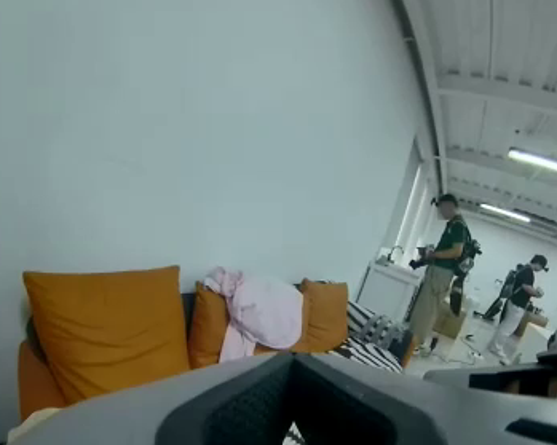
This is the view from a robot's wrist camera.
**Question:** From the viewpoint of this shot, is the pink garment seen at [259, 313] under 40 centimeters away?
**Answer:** no

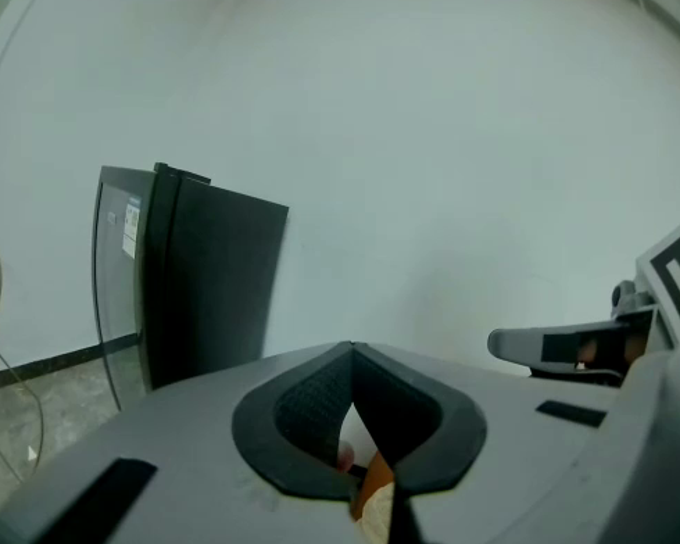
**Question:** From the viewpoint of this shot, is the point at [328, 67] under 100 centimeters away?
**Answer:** yes

